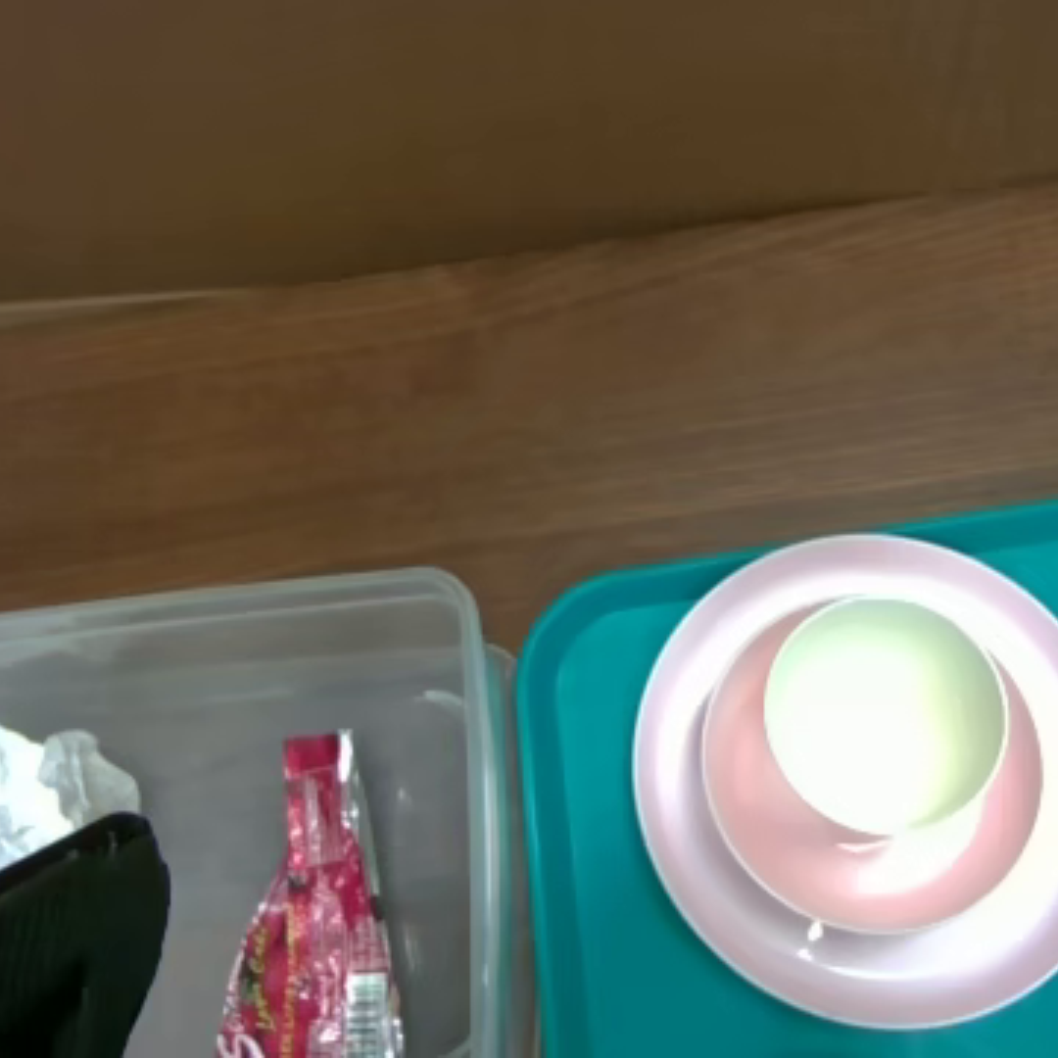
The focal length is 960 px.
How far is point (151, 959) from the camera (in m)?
0.094
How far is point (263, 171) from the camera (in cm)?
46.7
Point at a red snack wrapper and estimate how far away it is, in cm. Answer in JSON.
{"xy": [312, 1003], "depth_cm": 35.7}
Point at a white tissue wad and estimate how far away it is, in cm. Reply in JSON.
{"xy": [19, 792], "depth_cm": 36.2}
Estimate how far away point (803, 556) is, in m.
0.396
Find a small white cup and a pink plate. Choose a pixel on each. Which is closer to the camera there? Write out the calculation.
Small white cup: pixel (889, 695), depth ≈ 30.3 cm
Pink plate: pixel (927, 980), depth ≈ 34.1 cm
Depths: 30.3 < 34.1
Answer: small white cup
